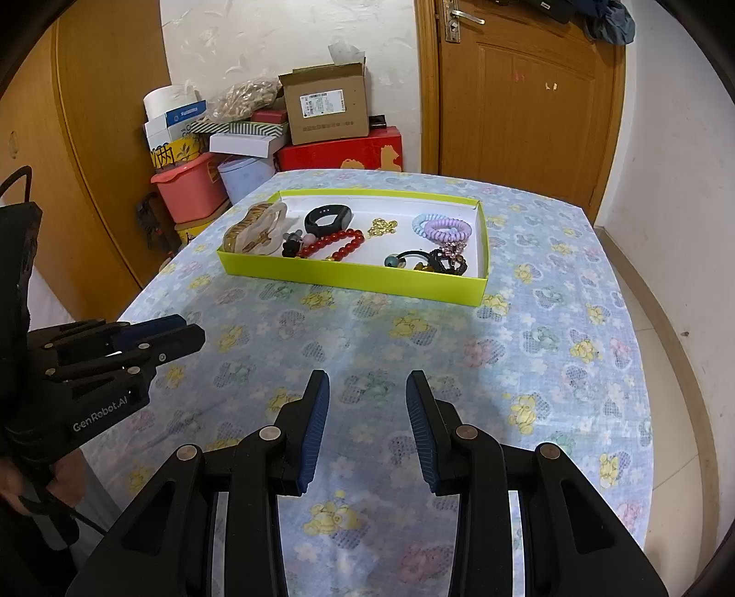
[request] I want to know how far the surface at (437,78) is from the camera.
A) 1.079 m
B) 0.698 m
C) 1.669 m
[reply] B
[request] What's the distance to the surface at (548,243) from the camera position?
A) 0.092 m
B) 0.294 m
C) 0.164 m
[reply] B
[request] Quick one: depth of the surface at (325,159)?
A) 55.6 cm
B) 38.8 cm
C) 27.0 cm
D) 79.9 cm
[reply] D
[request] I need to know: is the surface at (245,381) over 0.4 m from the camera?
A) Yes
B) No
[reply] B
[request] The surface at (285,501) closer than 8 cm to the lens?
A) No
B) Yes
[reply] A
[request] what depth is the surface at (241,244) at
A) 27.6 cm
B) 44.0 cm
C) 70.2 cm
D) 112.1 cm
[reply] A
